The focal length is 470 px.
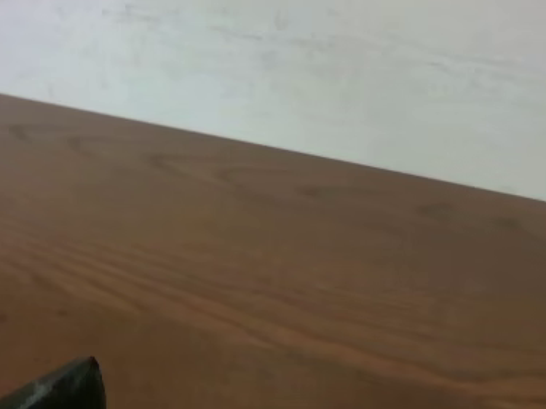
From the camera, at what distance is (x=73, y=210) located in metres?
0.474

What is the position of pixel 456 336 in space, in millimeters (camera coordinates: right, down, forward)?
(140, 101, 342)

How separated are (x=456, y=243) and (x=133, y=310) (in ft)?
0.999

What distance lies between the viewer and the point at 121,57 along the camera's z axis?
0.659m

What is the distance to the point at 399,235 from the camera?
0.464 m

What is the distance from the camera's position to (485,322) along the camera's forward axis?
35.6 centimetres

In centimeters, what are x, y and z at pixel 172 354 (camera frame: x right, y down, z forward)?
(-6.5, 10.0, 32.0)

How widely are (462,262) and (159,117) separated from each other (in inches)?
17.81

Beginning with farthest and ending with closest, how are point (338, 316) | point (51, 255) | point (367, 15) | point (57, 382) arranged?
point (367, 15), point (51, 255), point (338, 316), point (57, 382)

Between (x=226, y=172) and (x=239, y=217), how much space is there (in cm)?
10.4

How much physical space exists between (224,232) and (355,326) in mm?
163

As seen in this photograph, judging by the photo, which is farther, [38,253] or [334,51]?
[334,51]

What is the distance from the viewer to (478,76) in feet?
1.681

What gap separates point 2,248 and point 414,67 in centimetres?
44.6

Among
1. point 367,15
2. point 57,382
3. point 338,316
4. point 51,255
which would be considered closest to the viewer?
point 57,382

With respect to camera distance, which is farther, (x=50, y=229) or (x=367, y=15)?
(x=367, y=15)

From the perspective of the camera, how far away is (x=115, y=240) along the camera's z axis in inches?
16.96

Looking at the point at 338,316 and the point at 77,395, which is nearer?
the point at 77,395

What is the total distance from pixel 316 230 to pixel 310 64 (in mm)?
222

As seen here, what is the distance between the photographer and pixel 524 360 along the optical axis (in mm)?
323

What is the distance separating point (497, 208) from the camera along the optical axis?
0.523 meters

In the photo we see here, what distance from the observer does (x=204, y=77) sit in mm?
630

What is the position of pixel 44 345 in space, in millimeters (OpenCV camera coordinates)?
(-147, 92, 323)
